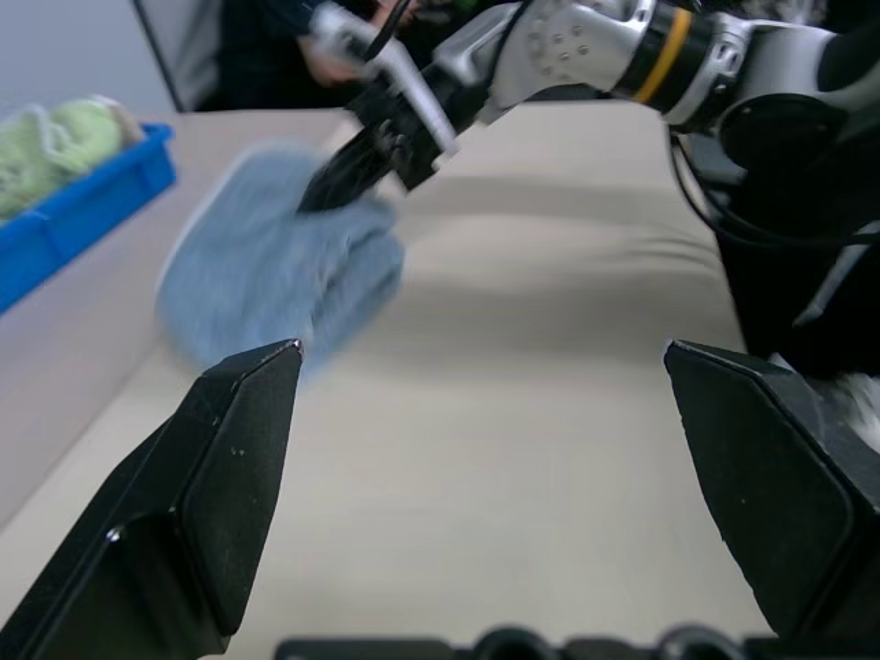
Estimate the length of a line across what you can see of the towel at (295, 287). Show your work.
Actual size ≈ 13.6 cm
Endpoints: (194, 218), (357, 329)
Apparent size = √((357 - 194)² + (329 - 218)²) = 197 px
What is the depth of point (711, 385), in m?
0.085
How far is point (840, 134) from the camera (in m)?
0.290
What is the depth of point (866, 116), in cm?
27.8
